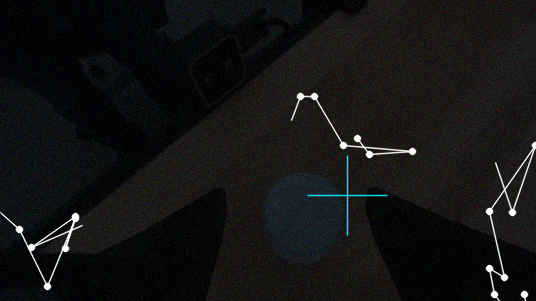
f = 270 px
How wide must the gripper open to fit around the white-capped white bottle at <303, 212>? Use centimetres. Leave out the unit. 3.2
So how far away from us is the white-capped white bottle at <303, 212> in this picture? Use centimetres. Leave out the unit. 10.8
